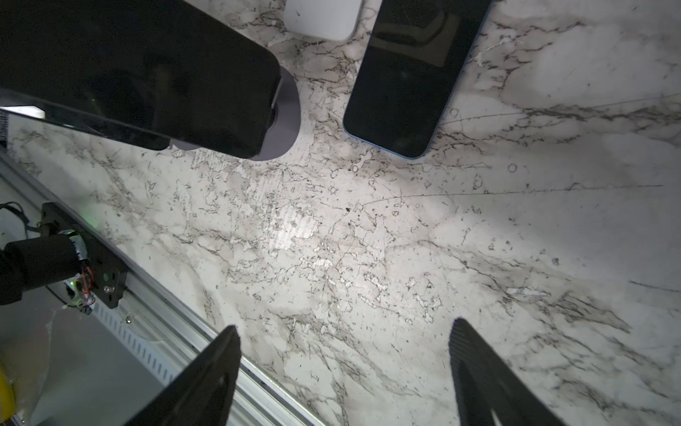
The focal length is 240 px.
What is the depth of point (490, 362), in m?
0.070
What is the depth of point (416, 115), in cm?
17.4
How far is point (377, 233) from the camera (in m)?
0.202
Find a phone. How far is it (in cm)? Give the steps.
Position in the image: (424, 33)
Edge pixels: (367, 46), (455, 82)
Size in the image = √((455 - 367)² + (82 - 46)²) = 95 px
Physical size ≈ 6.9 cm
Depth = focal length · physical size / size in the image = 240 · 6.9 / 95 = 17.4 cm
